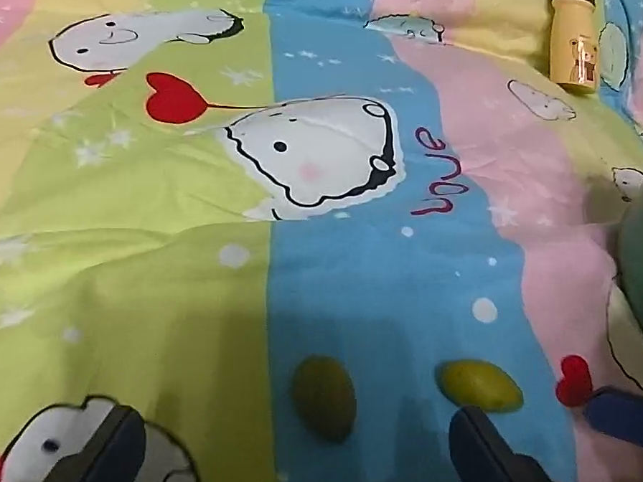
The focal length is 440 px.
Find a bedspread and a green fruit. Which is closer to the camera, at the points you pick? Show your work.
Bedspread: at (180, 121), depth ≈ 23.2 cm
Green fruit: at (324, 399), depth ≈ 13.9 cm
Comparison: 13.9 < 23.2
Closer: green fruit
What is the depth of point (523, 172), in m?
0.267
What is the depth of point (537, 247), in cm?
20.8
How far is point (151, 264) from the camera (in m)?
0.164
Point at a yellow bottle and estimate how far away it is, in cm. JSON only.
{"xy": [575, 8], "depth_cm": 38.9}
